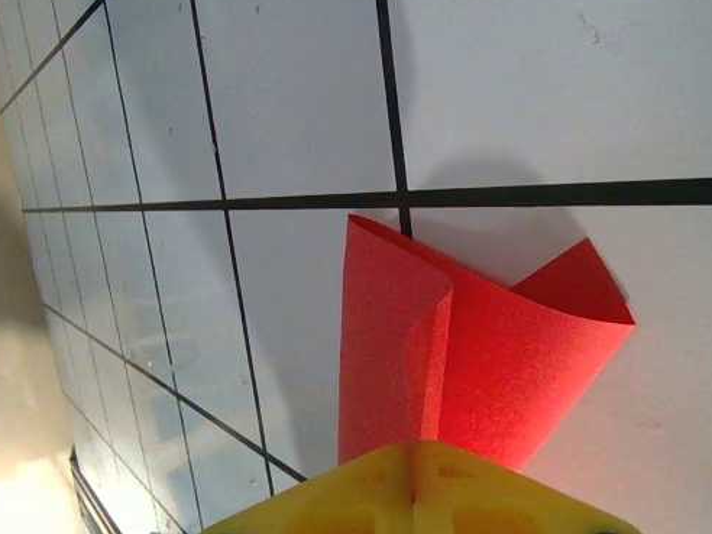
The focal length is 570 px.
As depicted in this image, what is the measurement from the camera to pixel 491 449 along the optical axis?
0.397 feet

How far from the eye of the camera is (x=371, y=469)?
80 millimetres

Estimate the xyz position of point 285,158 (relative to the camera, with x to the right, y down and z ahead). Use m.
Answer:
(-0.021, -0.032, 0.172)

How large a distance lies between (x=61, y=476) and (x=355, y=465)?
776 mm

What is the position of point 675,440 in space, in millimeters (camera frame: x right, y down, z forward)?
(53, 29, 91)

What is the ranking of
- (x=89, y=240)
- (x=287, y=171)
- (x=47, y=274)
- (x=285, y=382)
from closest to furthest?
(x=287, y=171) → (x=285, y=382) → (x=89, y=240) → (x=47, y=274)

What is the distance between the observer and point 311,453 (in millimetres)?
199

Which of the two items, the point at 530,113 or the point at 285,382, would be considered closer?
the point at 530,113

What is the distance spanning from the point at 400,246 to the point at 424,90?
36 millimetres

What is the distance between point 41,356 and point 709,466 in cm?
75.8

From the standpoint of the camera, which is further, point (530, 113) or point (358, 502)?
point (530, 113)

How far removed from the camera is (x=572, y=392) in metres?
0.105

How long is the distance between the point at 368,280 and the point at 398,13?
6.2 centimetres

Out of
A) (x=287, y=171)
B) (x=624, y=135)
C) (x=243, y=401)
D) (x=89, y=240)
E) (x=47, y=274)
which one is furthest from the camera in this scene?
(x=47, y=274)

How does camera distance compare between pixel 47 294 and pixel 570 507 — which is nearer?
pixel 570 507

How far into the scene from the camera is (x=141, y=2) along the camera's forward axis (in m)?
0.239

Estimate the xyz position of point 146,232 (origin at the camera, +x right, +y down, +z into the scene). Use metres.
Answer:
(-0.105, -0.018, 0.296)

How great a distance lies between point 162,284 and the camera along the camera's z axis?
291mm

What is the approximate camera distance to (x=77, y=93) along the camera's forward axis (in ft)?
1.148

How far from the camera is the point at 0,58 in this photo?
0.538 metres

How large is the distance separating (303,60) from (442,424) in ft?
0.331

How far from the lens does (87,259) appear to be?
1.369ft

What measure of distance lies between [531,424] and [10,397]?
2.410ft
